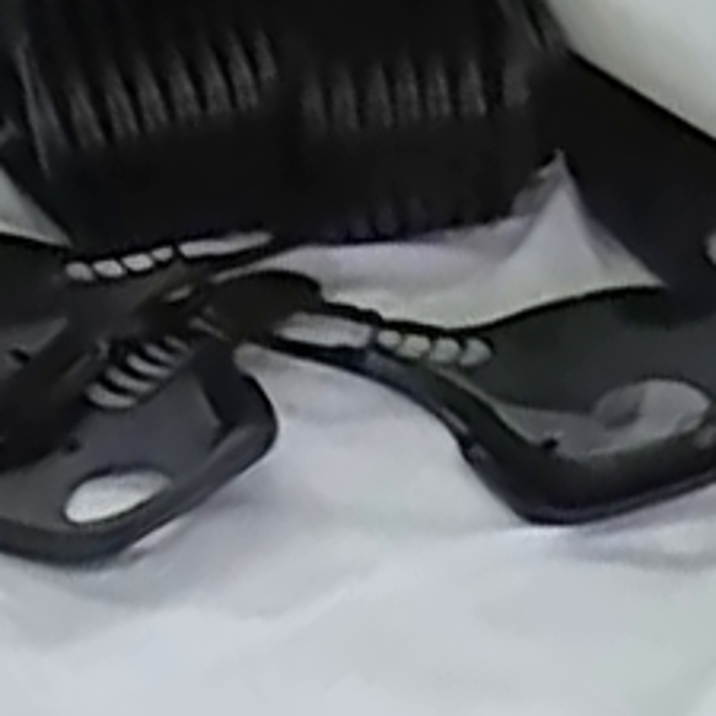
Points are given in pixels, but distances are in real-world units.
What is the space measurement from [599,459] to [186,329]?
0.199m

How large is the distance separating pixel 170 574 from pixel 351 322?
0.581 feet

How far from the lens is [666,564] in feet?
2.286

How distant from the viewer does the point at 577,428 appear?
728 millimetres

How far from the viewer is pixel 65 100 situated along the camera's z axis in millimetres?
809

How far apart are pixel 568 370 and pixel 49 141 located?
24.7cm

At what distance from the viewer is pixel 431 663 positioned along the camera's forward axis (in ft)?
2.065

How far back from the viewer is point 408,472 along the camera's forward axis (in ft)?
2.418

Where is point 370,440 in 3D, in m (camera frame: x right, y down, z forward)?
(0.005, 0.034, 0.750)

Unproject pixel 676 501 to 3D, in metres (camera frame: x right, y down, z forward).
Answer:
(0.128, 0.058, 0.745)

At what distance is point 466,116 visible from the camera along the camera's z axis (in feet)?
2.838

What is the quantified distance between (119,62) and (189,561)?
257 mm

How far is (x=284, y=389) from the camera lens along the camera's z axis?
77.1cm

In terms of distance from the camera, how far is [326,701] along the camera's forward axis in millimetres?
610

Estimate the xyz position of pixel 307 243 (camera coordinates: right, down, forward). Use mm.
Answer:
(-24, -54, 879)

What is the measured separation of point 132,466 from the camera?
2.386 ft
